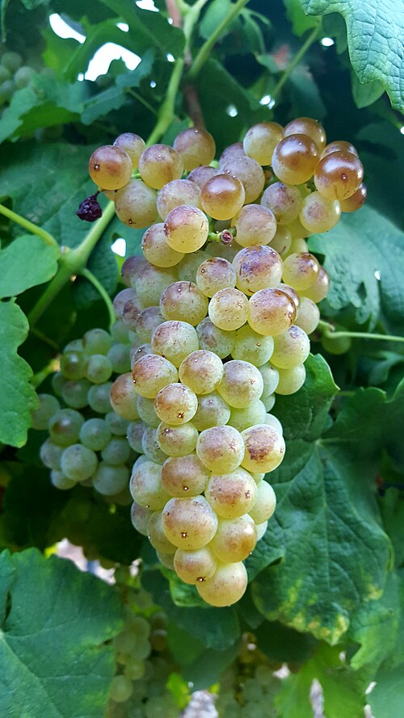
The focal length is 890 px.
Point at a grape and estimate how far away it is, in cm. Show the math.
Position in the image: (189, 522)
Endpoints: (164, 507), (213, 535)
Size in the image = √((213 − 164)² + (535 − 507)²) = 56 px
Physical size ≈ 1.4 cm
Distance from the camera = focal length × physical size ÷ size in the image = 890 × 1.4 ÷ 56 = 22.2 cm
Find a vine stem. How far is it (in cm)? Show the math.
Position in the image: (296, 61)
Endpoints: (271, 98), (320, 24)
Size in the image = √((320 − 271)² + (98 − 24)²) = 89 px
Physical size ≈ 3.3 cm
Distance from the camera = focal length × physical size ÷ size in the image = 890 × 3.3 ÷ 89 = 33.0 cm
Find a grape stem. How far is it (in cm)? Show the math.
Position in the image: (101, 293)
Endpoints: (85, 267), (115, 321)
Size in the image = √((115 − 85)² + (321 − 267)²) = 62 px
Physical size ≈ 2.1 cm
Distance from the camera = focal length × physical size ÷ size in the image = 890 × 2.1 ÷ 62 = 30.1 cm
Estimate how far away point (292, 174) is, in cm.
23.7
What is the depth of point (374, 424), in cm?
28.8
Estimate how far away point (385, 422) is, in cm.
28.8
